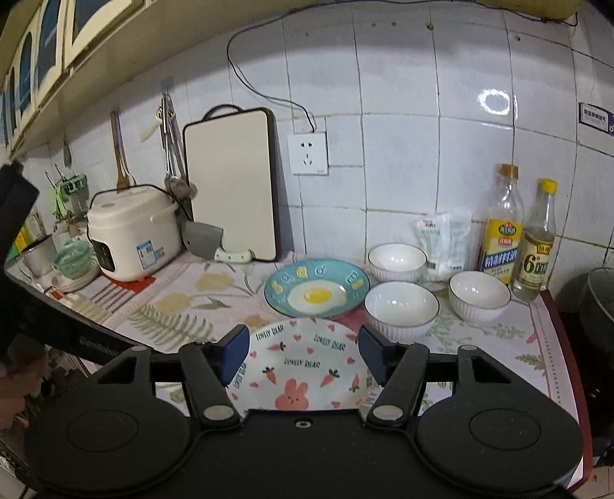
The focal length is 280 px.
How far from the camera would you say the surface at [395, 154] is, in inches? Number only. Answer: 20.3
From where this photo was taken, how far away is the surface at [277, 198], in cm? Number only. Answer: 64.1
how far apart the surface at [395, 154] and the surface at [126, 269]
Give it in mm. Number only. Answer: 696
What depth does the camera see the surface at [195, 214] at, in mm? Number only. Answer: 750
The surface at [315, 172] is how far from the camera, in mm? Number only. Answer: 601
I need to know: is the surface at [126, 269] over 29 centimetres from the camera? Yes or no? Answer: yes
